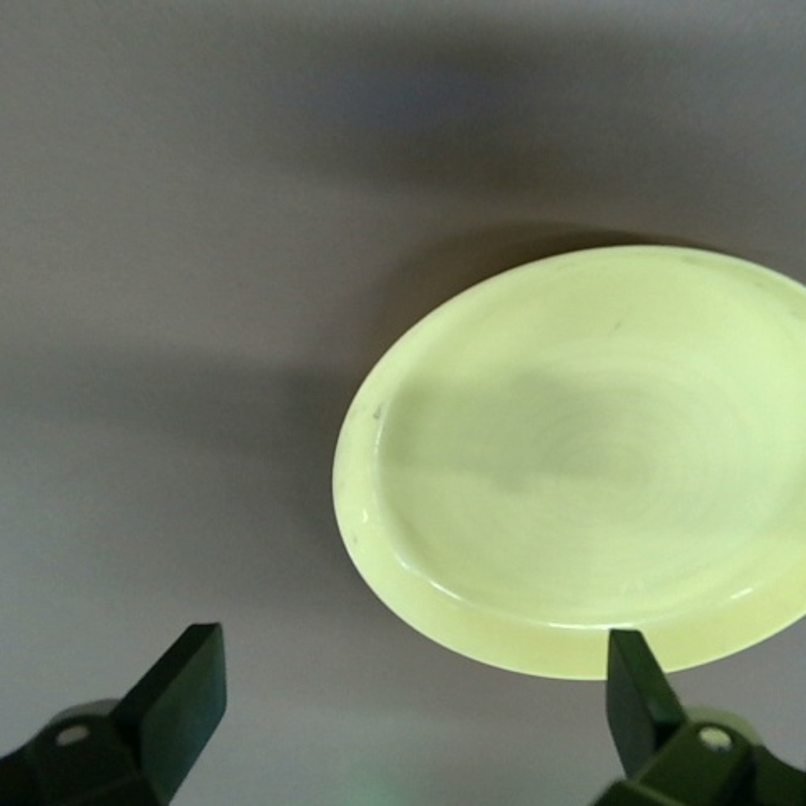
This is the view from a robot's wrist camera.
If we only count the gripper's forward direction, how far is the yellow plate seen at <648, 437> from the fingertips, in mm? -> 62 mm
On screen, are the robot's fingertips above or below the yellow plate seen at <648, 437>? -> Below
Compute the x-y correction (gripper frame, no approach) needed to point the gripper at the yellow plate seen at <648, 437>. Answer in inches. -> Right 2.9 in and up 1.7 in
